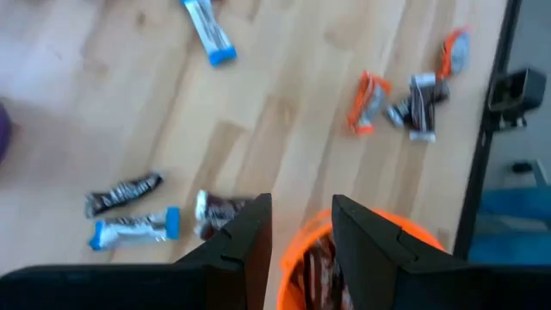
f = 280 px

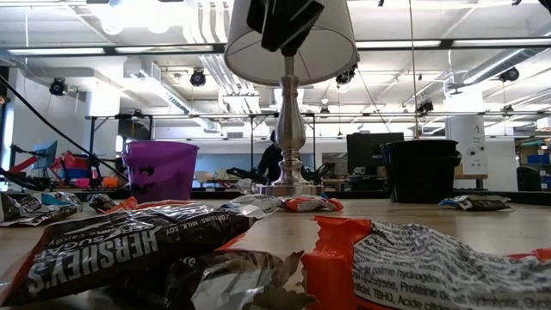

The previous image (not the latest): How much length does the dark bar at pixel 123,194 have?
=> around 8.2 centimetres
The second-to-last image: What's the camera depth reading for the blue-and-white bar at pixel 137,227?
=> around 28.2 centimetres
